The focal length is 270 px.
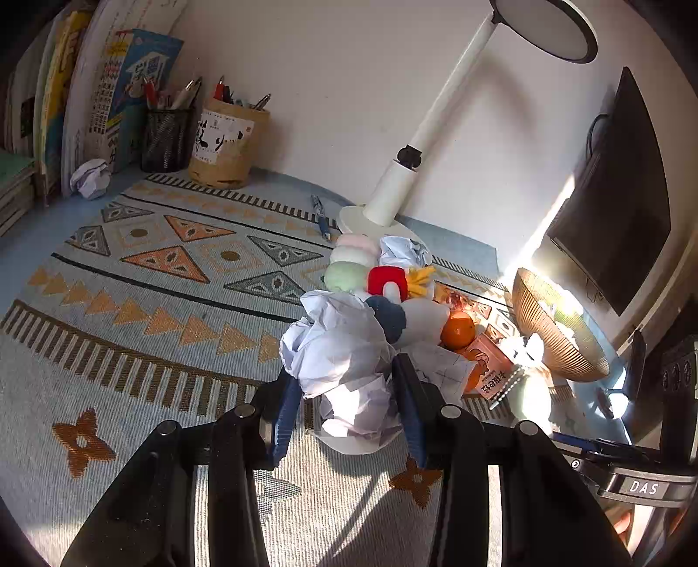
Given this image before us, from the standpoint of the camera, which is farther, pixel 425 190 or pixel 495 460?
pixel 425 190

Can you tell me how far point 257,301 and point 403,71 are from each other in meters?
0.409

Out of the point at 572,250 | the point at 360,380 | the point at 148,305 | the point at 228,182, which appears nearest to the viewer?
the point at 360,380

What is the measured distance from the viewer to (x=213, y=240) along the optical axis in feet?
0.784

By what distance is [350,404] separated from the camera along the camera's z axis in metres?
0.098

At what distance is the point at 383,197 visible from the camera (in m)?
0.383

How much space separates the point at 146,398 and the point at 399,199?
1.283ft

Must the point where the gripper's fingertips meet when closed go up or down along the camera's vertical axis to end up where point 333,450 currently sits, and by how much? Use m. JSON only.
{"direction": "down", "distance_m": 0.059}

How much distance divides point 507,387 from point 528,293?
189 millimetres

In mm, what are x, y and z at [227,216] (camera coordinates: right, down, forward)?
(-137, -87, 282)

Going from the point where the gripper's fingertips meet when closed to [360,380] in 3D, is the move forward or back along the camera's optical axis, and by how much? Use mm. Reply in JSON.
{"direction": "back", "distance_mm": 29}

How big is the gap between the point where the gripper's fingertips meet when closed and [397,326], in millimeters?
75

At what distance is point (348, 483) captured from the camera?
12.5cm

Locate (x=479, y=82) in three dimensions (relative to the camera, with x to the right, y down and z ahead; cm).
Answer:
(23.6, -36.9, 32.2)

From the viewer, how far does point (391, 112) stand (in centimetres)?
36.2

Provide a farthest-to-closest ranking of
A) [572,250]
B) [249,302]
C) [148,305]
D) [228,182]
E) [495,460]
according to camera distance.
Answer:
[572,250] → [228,182] → [249,302] → [148,305] → [495,460]

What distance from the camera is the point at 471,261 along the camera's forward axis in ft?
1.701

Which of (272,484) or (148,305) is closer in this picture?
(272,484)

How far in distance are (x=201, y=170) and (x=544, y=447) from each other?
16.11 inches

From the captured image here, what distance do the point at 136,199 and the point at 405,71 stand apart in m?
0.428

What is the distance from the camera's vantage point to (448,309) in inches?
8.66

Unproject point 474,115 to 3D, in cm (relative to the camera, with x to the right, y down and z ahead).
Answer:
(23.2, -31.7, 36.7)

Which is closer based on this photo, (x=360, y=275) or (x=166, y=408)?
(x=166, y=408)

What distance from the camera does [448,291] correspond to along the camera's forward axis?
12.43 inches

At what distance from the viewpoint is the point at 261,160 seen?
390mm

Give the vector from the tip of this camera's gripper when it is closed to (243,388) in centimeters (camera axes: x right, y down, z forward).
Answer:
(-6.2, 2.4, 1.6)

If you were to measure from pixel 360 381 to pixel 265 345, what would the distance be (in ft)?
0.321
